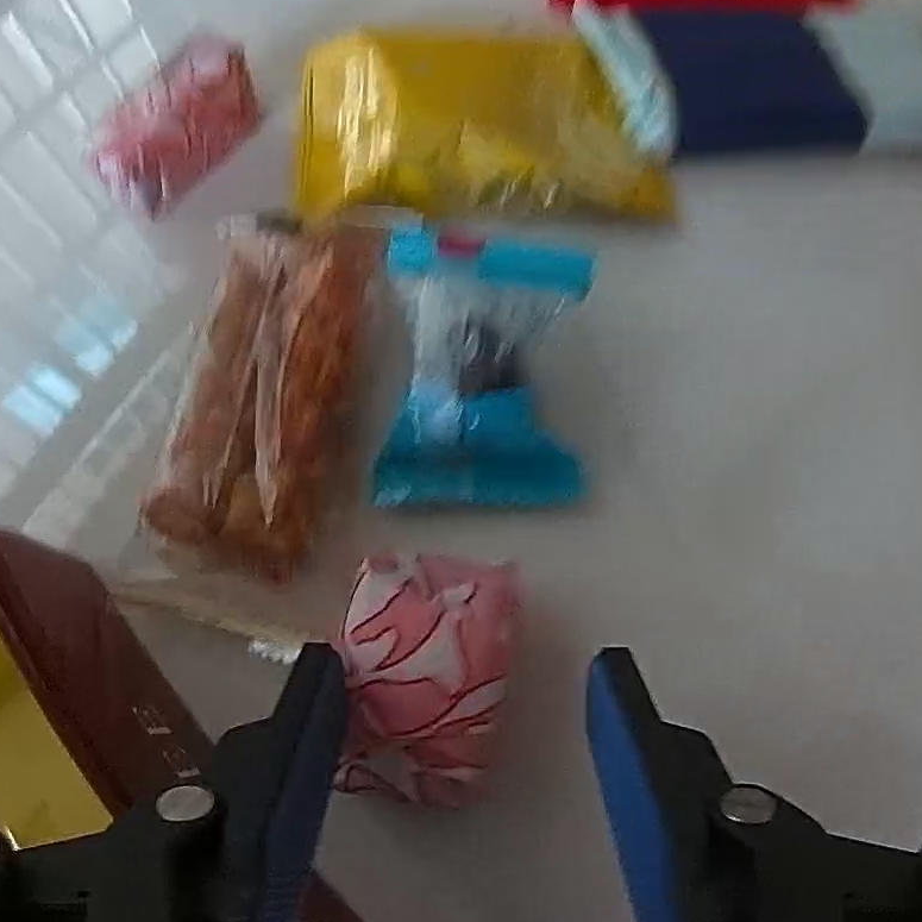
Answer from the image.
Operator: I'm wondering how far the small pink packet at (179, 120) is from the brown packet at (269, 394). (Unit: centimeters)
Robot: around 8.7 centimeters
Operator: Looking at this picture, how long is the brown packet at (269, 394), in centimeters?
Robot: around 7.8 centimeters
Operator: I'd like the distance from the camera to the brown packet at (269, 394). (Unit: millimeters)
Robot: around 153 millimeters
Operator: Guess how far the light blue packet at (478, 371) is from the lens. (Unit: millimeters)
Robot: around 148 millimeters
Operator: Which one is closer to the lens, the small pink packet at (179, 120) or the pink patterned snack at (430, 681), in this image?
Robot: the pink patterned snack
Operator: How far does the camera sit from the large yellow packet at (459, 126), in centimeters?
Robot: around 17.0 centimeters
